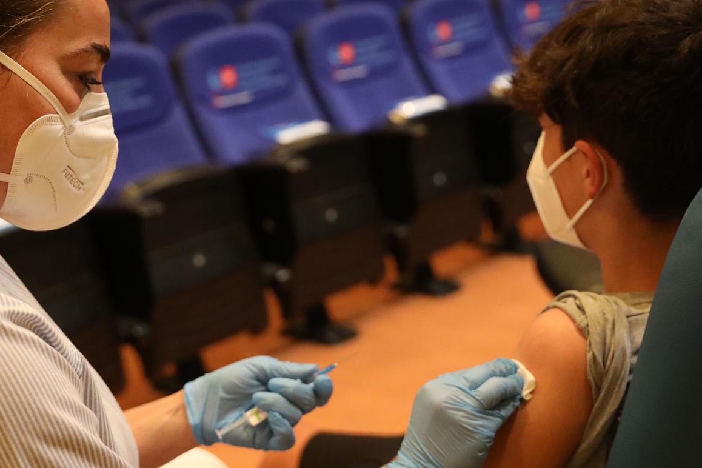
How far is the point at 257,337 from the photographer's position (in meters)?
3.51

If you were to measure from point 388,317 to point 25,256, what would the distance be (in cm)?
154

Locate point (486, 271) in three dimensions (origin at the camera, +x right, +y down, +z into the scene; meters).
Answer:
(0.58, 0.16, 4.07)

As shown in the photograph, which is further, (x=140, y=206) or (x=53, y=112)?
(x=140, y=206)

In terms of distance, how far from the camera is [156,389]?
10.3 feet

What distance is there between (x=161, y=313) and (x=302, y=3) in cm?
238

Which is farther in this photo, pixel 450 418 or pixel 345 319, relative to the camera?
pixel 345 319

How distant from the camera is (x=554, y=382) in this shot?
3.34 ft

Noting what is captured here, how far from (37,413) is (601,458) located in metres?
0.61

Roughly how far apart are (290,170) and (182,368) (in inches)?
29.4

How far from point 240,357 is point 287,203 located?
0.69 m

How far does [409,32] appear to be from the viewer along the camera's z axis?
14.9 ft

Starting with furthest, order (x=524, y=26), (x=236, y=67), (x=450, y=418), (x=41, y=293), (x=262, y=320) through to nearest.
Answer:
(x=524, y=26), (x=236, y=67), (x=262, y=320), (x=41, y=293), (x=450, y=418)

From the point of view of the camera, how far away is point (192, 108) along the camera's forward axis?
3731 millimetres

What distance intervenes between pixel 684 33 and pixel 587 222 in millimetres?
261

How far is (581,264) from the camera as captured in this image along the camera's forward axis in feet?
7.60

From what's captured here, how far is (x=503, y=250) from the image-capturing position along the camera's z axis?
428 cm

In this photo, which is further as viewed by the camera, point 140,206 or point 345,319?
point 345,319

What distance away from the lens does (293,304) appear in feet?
10.7

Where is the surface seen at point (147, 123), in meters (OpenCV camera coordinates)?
(-0.77, -0.42, 3.57)

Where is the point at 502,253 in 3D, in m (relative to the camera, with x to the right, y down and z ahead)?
(0.68, 0.09, 4.27)

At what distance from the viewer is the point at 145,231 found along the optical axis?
9.09 ft

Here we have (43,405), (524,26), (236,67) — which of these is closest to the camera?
(43,405)
